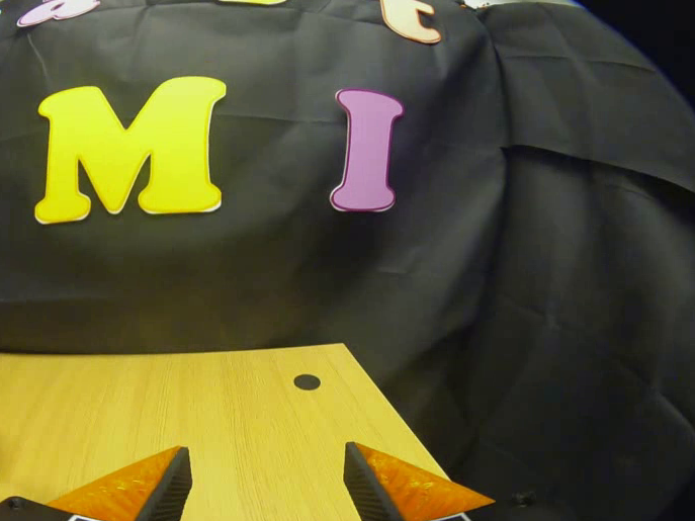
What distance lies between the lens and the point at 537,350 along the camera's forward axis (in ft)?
2.053

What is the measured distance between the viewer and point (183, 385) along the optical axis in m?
0.491

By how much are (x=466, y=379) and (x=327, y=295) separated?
48.1cm

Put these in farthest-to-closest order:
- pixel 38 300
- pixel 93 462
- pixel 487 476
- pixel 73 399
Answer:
pixel 487 476
pixel 38 300
pixel 73 399
pixel 93 462

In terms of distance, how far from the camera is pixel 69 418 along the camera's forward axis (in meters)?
0.311

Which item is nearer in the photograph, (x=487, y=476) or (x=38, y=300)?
(x=38, y=300)

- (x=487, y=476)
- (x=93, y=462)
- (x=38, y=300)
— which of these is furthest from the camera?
(x=487, y=476)

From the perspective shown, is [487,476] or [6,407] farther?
[487,476]

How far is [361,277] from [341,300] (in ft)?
0.245

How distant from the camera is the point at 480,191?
0.763 metres

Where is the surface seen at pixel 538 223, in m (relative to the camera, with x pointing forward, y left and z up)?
(0.671, -0.461, 0.118)

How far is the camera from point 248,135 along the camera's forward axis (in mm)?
536

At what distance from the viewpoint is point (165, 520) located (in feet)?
0.215

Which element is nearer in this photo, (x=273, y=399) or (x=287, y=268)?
(x=273, y=399)

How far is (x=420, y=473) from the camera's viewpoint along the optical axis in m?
0.103

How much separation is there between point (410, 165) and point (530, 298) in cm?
43.5

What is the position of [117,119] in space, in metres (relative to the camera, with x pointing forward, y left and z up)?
(0.415, 0.374, 0.309)

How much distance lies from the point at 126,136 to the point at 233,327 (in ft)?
1.583

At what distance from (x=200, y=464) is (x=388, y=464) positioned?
0.368 meters

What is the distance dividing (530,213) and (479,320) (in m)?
0.338

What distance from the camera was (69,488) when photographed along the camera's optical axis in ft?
0.612

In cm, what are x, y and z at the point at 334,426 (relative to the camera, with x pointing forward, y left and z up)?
(47.0, 1.0, -30.8)

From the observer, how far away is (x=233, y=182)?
1.779 feet
